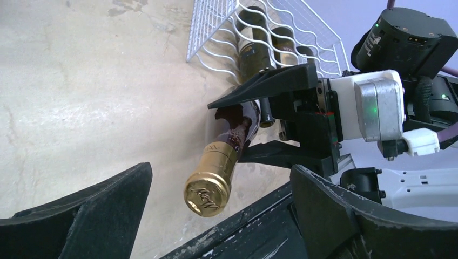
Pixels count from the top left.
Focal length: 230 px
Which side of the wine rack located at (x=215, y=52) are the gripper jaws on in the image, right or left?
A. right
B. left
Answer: A. right
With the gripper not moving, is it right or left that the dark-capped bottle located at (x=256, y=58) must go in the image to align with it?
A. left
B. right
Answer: A. left
